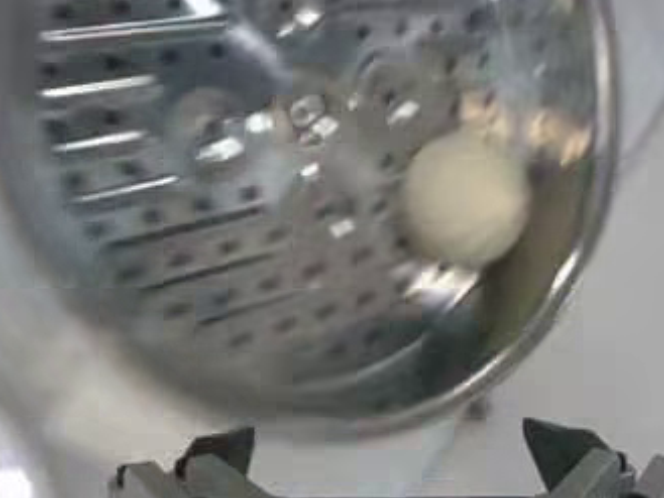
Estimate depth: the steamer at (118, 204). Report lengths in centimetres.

30 centimetres.

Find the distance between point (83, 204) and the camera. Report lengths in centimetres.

30 centimetres.

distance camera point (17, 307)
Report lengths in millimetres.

423 millimetres.

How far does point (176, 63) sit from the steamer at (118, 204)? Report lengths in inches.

3 inches.

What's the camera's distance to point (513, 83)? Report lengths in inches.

15 inches.

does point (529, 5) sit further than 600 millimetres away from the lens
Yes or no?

No.

